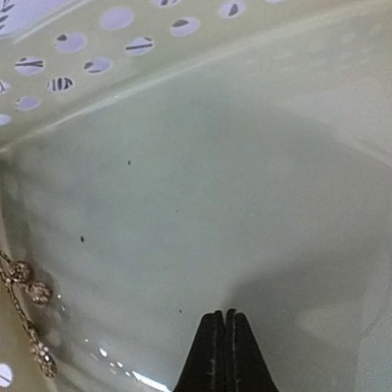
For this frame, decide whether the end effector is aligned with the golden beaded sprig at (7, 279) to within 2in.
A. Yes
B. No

B.

